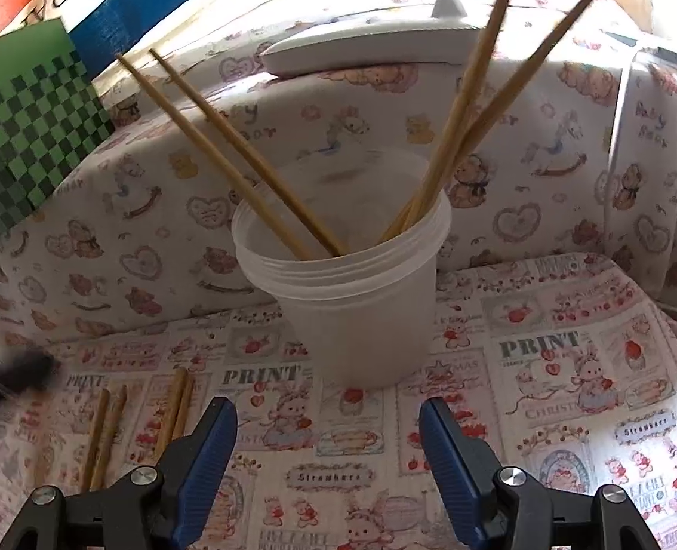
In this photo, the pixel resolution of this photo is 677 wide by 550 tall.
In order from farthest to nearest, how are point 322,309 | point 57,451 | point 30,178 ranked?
point 57,451 → point 30,178 → point 322,309

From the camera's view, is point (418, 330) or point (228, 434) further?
point (418, 330)

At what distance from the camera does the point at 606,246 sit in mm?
227

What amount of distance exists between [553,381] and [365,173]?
6.16 inches

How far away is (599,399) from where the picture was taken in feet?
0.505

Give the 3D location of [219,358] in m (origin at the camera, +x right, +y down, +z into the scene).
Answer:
(-0.083, 0.057, 0.241)

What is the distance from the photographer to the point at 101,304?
265mm

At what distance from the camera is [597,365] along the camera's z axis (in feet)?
0.556

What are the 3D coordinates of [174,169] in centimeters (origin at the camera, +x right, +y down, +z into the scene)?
(-9.5, -6.4, 19.3)

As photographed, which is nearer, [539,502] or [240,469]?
[539,502]

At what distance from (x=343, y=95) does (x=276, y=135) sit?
42 mm

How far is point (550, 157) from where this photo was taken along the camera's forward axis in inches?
7.36

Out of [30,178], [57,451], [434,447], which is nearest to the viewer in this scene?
[434,447]

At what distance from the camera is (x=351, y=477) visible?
16.1 cm

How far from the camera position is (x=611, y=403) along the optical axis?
0.149m

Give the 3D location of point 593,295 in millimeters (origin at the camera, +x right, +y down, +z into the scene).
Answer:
(171, 9, 203)

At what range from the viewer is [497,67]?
0.157m

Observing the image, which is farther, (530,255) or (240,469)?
(530,255)

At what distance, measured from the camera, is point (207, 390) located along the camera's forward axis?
0.727 ft

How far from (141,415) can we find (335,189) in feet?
0.651

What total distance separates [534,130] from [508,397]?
0.149 m

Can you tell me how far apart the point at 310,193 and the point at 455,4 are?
0.137 m

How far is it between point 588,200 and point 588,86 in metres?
0.081
